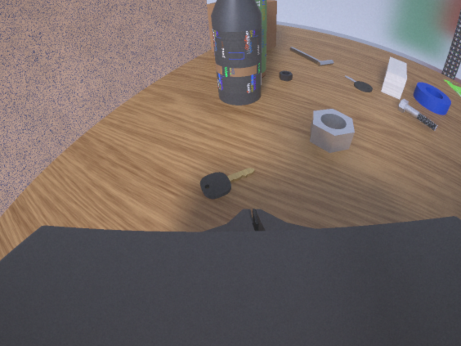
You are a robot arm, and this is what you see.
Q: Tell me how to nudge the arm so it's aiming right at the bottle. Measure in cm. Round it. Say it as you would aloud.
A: Left: zero centimetres and up: twelve centimetres.
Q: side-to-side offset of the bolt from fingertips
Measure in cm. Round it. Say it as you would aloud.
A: Right: twenty-two centimetres.
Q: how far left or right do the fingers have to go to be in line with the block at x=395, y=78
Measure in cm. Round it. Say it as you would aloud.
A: Right: twenty-one centimetres.
